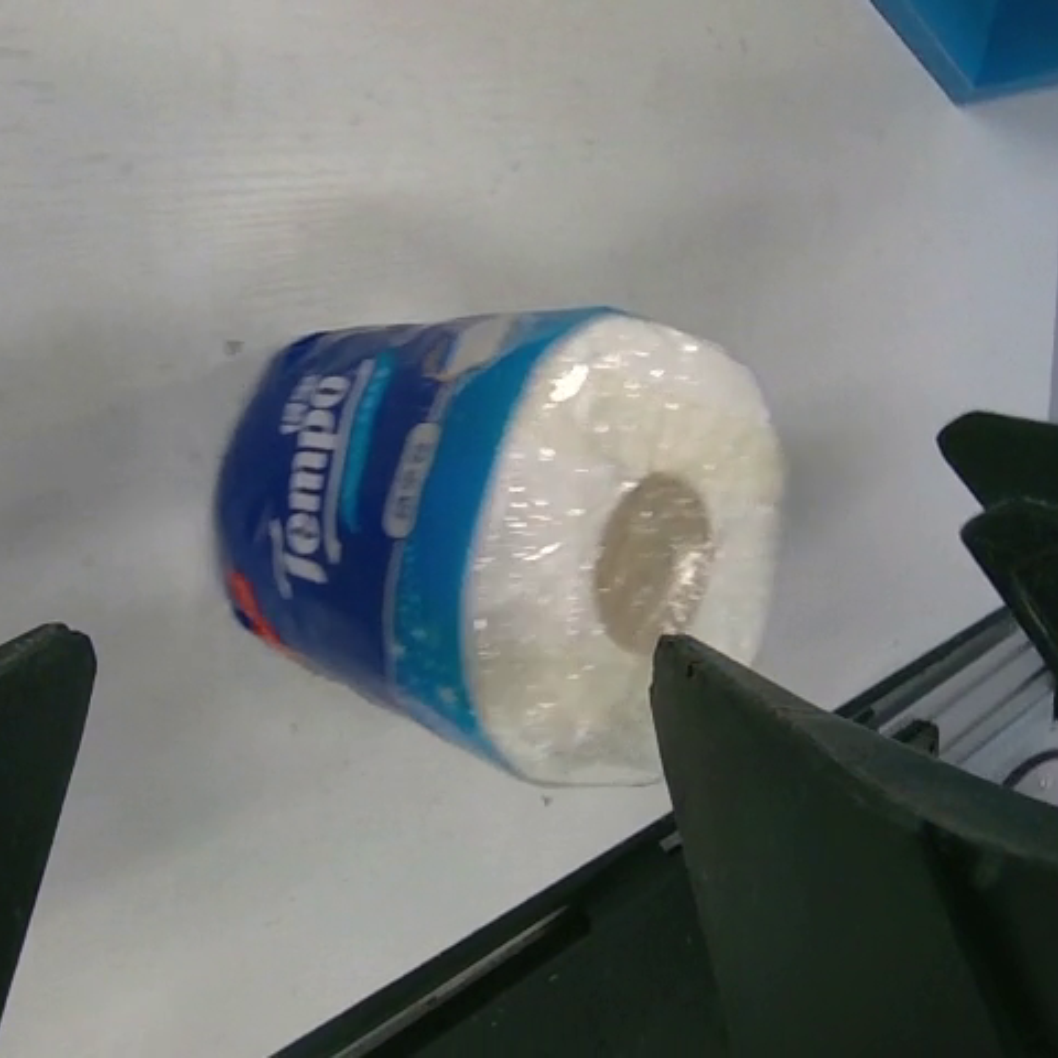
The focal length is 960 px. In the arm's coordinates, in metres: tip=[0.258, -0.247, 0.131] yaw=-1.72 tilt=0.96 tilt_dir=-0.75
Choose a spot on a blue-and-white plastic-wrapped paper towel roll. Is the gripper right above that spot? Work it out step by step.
Blue-and-white plastic-wrapped paper towel roll: at (497, 497)
Spot straight below the gripper: (82, 550)
Offset right in the picture ≈ 0.038 m
Offset up in the picture ≈ 0.020 m
Picture right, in the arm's axes = (cos(yaw), sin(yaw)) = (cos(-1.72), sin(-1.72)) = (-0.149, -0.989)
Picture up, in the arm's axes = (-sin(yaw), cos(yaw)) = (0.989, -0.149)
Move = offset right × picture right + offset up × picture up = 0.038 × (-0.149, -0.989) + 0.020 × (0.989, -0.149) = (0.014, -0.041) m
New position = tip + move = (0.258, -0.247) + (0.014, -0.041) = (0.272, -0.288) m
Length of the move = √(0.014² + (-0.041)²) = 0.043 m
Lined up (within 0.02 m)? 0.043 ≥ 0.02, so no
